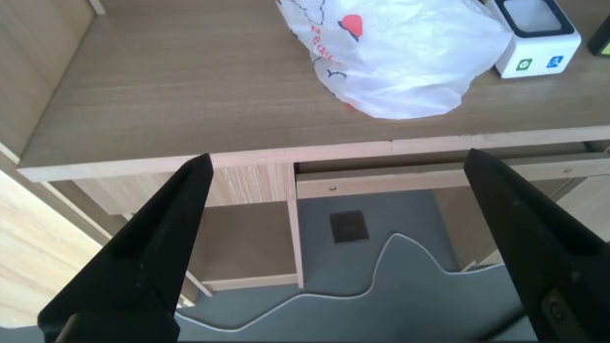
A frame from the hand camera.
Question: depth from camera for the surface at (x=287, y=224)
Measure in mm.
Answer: 964 millimetres.

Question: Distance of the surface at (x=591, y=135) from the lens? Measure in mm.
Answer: It's roughly 418 millimetres from the lens.

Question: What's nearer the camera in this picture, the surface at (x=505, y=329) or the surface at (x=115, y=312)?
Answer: It looks like the surface at (x=115, y=312) is nearer.

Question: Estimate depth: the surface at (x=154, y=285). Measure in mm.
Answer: Maybe 81 millimetres.

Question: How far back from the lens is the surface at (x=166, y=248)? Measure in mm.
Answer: 88 millimetres.

